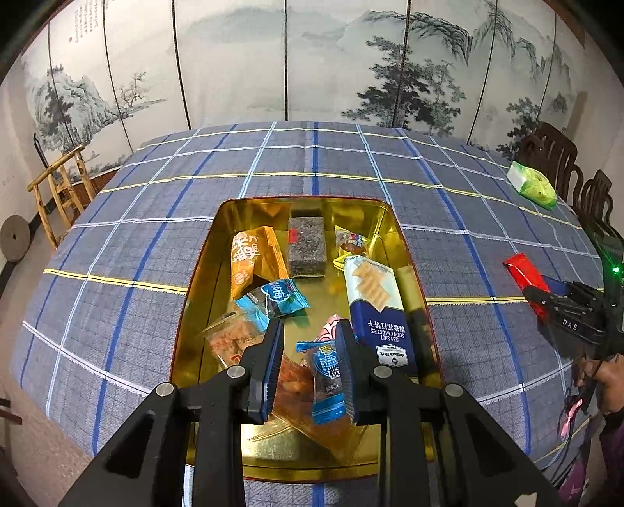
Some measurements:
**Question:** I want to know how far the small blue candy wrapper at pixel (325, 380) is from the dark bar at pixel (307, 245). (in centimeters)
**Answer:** My estimate is 12.6 centimeters.

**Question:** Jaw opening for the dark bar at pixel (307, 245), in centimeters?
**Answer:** roughly 3.5 centimeters

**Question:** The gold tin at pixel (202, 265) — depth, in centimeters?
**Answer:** It's 18.7 centimeters away.

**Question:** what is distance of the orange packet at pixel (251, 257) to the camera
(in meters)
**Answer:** Roughly 0.202 meters.

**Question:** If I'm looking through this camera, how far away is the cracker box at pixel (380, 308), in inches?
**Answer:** Roughly 7.1 inches.

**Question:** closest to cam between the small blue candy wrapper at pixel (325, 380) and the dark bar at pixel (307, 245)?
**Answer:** The small blue candy wrapper, it seems.

